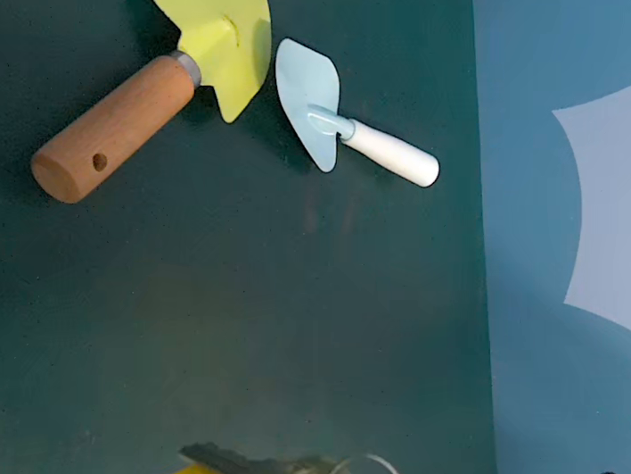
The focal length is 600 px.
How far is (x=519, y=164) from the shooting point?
68.6 cm

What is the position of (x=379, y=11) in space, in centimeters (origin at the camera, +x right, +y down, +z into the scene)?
(5.5, -16.8, 48.4)

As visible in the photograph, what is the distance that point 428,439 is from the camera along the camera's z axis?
518 millimetres

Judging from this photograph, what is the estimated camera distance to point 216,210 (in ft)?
1.09

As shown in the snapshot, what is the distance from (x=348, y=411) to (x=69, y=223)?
233mm

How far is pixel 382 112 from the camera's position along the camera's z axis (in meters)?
0.48

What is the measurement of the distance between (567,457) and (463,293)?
0.24 metres

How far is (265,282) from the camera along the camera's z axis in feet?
1.18

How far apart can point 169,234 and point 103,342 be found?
0.187 feet

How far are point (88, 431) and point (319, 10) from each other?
0.925 feet

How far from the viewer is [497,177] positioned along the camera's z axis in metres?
0.70

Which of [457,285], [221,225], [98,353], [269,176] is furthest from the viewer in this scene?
[457,285]

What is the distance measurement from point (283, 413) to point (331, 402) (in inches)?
1.90

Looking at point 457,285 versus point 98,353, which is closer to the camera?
point 98,353

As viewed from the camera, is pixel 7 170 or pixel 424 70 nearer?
pixel 7 170

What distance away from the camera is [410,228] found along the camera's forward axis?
0.51 m

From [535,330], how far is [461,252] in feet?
0.54

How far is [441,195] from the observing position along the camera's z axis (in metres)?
0.57

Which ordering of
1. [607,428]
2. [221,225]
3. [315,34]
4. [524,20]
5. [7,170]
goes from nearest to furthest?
[7,170]
[221,225]
[315,34]
[607,428]
[524,20]

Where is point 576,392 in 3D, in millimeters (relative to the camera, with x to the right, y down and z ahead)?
(305, 169, 651)

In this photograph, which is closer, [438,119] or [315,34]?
[315,34]

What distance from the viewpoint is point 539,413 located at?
2.213 ft

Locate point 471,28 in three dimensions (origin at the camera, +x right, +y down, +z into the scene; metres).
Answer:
(0.175, -0.213, 0.647)
